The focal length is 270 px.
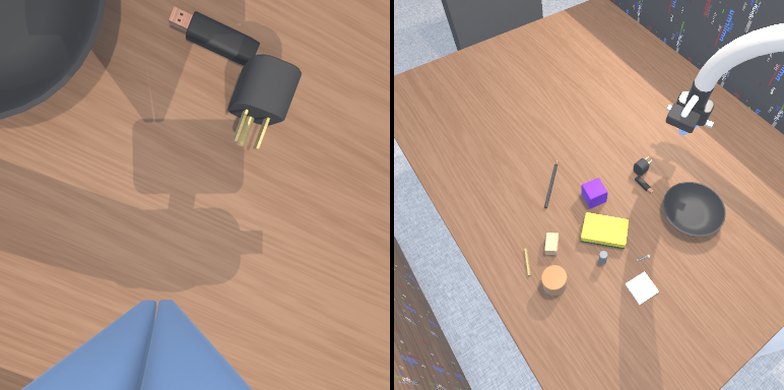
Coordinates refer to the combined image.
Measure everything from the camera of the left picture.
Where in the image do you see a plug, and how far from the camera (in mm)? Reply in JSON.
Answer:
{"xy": [215, 36], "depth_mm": 149}

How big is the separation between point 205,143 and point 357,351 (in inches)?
7.28

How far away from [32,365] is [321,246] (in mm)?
214

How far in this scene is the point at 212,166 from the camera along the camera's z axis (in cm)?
17.2

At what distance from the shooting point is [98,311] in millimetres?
180

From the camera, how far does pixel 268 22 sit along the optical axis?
161 millimetres

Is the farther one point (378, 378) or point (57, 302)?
point (378, 378)

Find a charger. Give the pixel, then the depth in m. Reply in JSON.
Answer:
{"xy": [263, 95], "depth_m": 0.132}

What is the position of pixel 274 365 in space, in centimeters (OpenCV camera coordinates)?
(5.7, 12.1, 19.7)

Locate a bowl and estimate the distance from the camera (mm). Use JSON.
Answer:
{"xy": [24, 28], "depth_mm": 146}

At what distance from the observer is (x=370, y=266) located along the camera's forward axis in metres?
0.191

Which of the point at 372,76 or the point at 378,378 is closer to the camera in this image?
the point at 372,76

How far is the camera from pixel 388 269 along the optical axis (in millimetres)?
193

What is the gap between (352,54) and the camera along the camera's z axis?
16.8 centimetres

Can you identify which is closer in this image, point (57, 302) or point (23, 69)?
point (23, 69)

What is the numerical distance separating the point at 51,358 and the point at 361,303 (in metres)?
0.218

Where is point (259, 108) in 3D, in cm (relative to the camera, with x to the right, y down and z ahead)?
(3.3, -4.4, 13.3)

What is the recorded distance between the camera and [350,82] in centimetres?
17.1

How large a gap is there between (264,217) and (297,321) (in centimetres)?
8.0

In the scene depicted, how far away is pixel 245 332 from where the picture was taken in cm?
19.1
